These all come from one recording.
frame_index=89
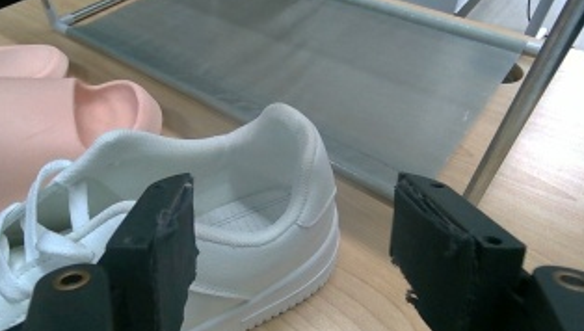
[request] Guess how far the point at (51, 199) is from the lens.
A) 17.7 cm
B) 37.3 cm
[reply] A
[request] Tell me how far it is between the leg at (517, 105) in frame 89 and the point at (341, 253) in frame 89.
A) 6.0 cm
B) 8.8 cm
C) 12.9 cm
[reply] C
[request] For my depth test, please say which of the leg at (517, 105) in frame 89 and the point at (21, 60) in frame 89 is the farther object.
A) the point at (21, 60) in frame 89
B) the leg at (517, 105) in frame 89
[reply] A
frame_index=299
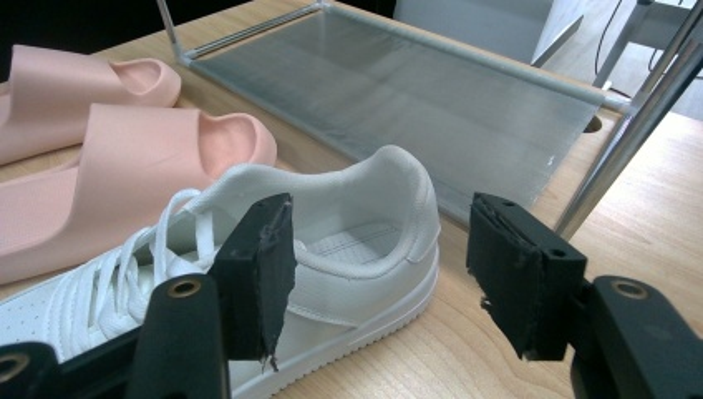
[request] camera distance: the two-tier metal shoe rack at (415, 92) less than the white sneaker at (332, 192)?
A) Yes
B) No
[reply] B
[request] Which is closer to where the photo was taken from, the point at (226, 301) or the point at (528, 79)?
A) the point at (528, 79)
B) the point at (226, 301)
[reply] B
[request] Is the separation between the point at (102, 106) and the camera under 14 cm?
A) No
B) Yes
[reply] A
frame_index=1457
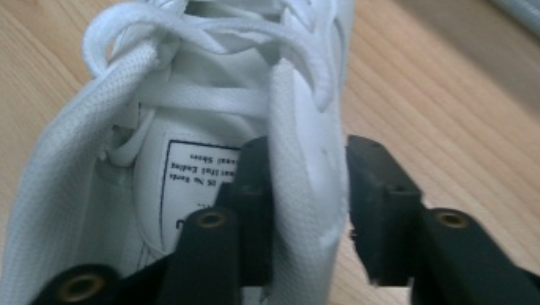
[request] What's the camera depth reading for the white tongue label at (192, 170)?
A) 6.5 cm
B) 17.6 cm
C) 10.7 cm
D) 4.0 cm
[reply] C
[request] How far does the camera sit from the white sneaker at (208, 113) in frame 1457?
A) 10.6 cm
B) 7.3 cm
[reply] A
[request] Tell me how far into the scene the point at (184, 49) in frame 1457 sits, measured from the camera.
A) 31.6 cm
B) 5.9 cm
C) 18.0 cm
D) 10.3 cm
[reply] D
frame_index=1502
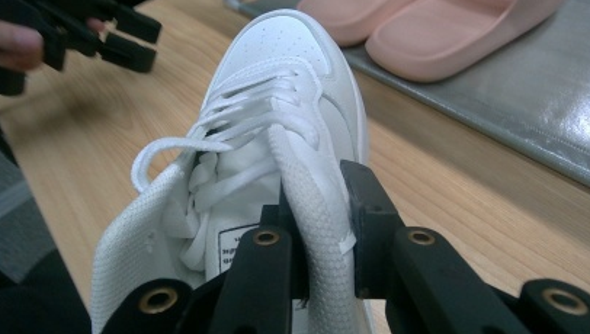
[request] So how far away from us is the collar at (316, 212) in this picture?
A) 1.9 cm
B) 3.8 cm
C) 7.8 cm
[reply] C
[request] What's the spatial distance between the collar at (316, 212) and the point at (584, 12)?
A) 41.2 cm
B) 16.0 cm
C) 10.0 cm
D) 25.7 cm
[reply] A
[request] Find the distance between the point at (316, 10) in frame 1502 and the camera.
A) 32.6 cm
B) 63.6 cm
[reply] A
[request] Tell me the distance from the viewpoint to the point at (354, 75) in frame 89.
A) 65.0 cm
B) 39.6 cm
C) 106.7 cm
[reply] B
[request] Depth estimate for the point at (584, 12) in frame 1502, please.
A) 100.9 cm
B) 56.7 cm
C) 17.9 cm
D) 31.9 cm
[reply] D
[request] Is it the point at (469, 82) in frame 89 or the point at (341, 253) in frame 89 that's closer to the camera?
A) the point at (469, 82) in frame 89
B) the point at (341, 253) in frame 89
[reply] B
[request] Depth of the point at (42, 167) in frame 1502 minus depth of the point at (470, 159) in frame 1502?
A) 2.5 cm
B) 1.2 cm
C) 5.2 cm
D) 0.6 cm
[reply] C
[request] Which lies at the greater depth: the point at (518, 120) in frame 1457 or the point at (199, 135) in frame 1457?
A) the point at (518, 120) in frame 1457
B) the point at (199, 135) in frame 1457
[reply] A
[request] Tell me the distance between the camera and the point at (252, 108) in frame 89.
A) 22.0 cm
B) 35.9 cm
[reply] B
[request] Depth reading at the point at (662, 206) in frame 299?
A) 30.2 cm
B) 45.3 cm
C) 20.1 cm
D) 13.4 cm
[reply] A
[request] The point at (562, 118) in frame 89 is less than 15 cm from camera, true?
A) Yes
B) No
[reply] B
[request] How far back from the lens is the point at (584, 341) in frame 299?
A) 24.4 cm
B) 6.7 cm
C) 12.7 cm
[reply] B
